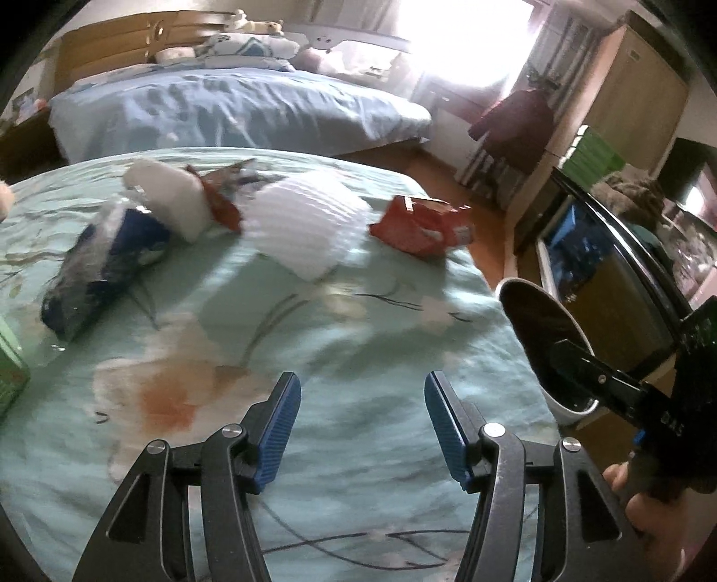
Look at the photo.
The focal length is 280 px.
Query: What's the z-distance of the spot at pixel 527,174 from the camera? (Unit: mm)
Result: 1691
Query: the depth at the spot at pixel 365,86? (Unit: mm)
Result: 1490
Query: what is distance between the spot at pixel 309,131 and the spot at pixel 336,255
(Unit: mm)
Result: 605
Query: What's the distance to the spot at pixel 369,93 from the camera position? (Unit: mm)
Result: 862
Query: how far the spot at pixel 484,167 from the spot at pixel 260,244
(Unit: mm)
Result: 2422
